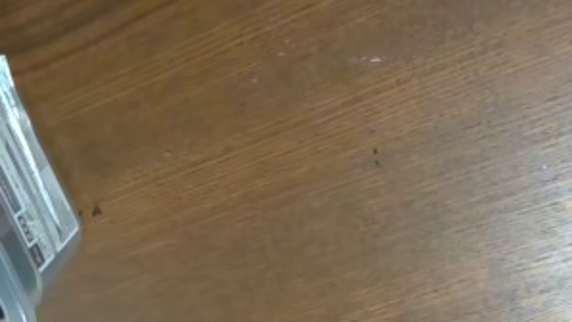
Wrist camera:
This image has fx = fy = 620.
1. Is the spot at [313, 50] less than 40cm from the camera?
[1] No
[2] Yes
[2] Yes
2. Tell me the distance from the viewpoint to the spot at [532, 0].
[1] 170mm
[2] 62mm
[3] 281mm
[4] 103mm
[3] 281mm
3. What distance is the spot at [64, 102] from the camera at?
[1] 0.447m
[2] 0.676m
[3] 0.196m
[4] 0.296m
[4] 0.296m
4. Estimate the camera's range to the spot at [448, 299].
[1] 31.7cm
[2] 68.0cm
[1] 31.7cm
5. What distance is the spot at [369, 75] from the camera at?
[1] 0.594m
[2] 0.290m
[2] 0.290m
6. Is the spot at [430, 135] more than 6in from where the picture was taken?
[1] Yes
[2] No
[1] Yes
